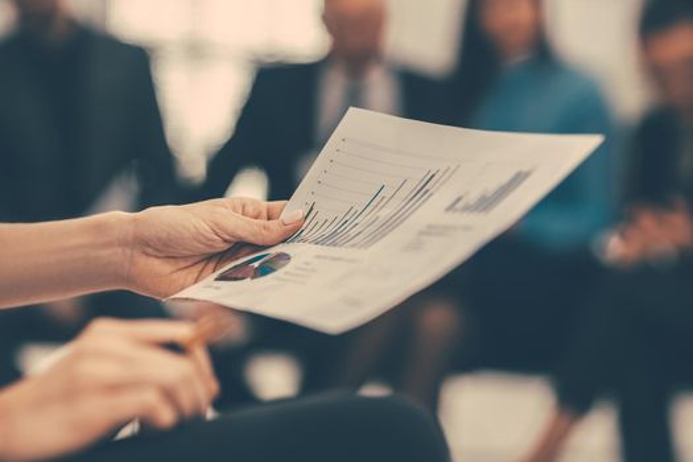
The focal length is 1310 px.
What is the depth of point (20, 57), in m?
3.110
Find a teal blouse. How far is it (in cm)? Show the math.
Pixel: (557, 115)
Opposite edges: (532, 60), (585, 244)
Size in pixels = sqrt((585 - 532)^2 + (244 - 60)^2) = 191 px
True size ≈ 45.0 cm
Depth = focal length * true size / size in pixels = 1310 * 45.0 / 191 = 308.6 cm
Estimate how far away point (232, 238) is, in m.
1.717
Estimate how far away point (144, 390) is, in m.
1.432
